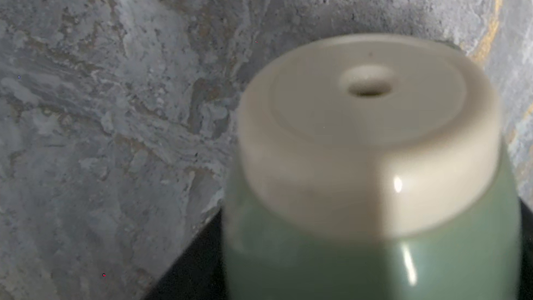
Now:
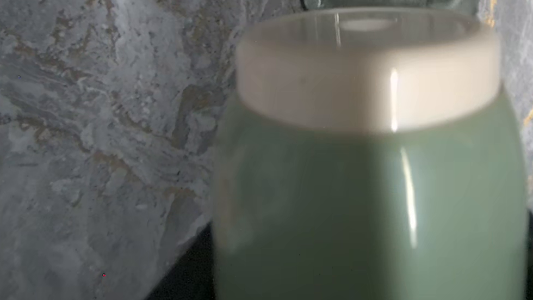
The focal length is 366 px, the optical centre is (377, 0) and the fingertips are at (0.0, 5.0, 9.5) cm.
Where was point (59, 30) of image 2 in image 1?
[66, 26]
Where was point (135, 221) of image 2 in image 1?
[160, 193]
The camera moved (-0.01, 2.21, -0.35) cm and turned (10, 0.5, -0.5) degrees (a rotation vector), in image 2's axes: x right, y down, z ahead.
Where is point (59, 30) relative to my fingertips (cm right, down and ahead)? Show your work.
Same point in image 1: (66, 26)
Lens distortion: small
With the camera's turn undone = (66, 26) rotated by (-10, -0.5, 0.5) degrees = (51, 89)
Parallax in y = 89 − 30 = 59 px
Pixels from centre = 89 − 0 = 89 px
Depth = (focal length × move down − pixels from centre × move ahead) / parallax = (366 × 2.21 − 89 × (-0.35)) / 59 = (808.86 − (-31.15)) / 59 = 840.01 / 59 = 14.2 cm
Right of the camera = (x − centre x) × depth / focal length = (59 − 377) × 14.2 / 366 = -12.3 cm
Down from the camera = (y − centre y) × depth / focal length = (30 − 0) × 14.2 / 366 = 1.2 cm
Offset = (right, down, depth) − fingertips = (-12.3, 1.2, 14.2) − (0.0, 5.0, 9.5) = (-12.3, -3.8, 4.7) cm
Would the fingertips close on that exact spot? no
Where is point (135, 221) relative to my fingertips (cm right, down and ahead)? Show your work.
Same point in image 1: (160, 193)
Lens distortion: small
With the camera's turn undone = (160, 193) rotated by (-10, -0.5, 0.5) degrees = (127, 283)
Parallax in y = 283 − 221 = 62 px
Pixels from centre = 283 − 0 = 283 px
Depth = (focal length × move down − pixels from centre × move ahead) / parallax = (366 × 2.21 − 283 × (-0.35)) / 62 = (808.86 − (-99.05)) / 62 = 907.91 / 62 = 14.6 cm
Right of the camera ≈ -9.7 cm
Down from the camera ≈ 8.3 cm
Offset = (right, down, depth) − fingertips = (-9.7, 8.3, 14.6) − (0.0, 5.0, 9.5) = (-9.7, 3.3, 5.1) cm
Would the fingertips close on that exact spot? no
